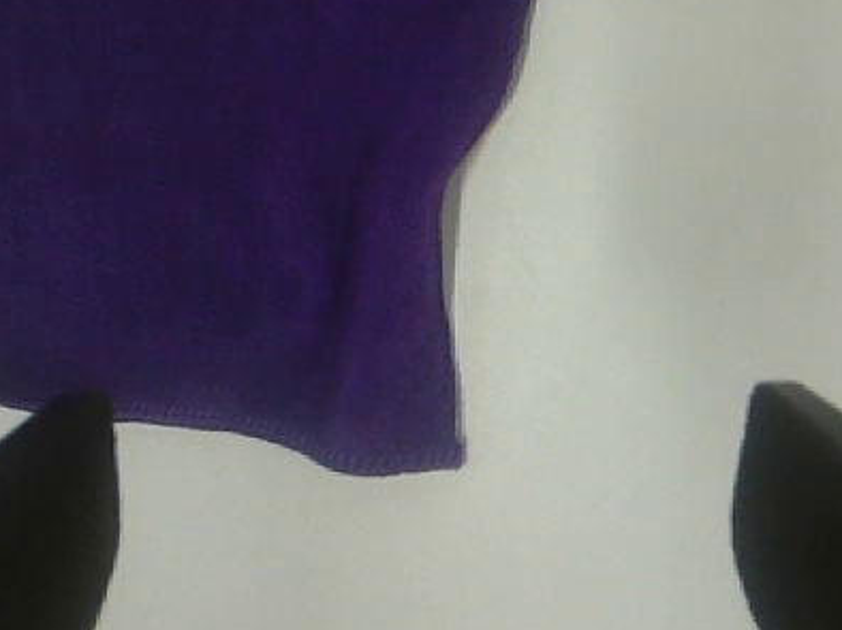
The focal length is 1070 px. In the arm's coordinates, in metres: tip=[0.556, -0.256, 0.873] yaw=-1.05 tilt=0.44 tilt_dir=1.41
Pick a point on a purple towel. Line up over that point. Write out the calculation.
Purple towel: pixel (133, 11)
Where the gripper would land: (604, 281)
Error right in the picture: about -0.117 m
Error up in the picture: about 0.061 m
Picture right, in the arm's axes = (cos(yaw), sin(yaw)) = (cos(-1.05), sin(-1.05)) = (0.498, -0.867)
Picture up, in the arm's axes = (-sin(yaw), cos(yaw)) = (0.867, 0.498)
Move = error right * picture right + error up * picture up = -0.117 * (0.498, -0.867) + 0.061 * (0.867, 0.498) = (-0.005, 0.132) m
New position = tip + move = (0.556, -0.256) + (-0.005, 0.132) = (0.551, -0.124) m
Distance to move = sqrt((-0.005)^2 + 0.132^2) = 0.132 m
Lined up already (within 0.02 m)? 0.132 >= 0.02, so no
